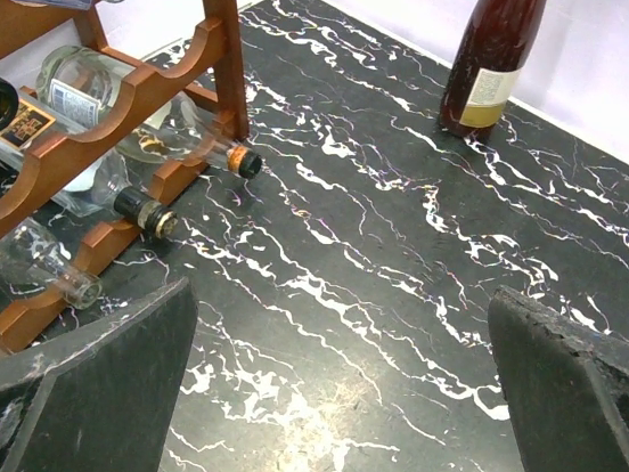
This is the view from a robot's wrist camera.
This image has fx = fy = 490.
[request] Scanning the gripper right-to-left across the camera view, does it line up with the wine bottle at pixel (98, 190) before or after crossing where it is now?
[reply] after
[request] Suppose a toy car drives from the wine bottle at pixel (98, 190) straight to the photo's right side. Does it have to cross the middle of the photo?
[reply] yes
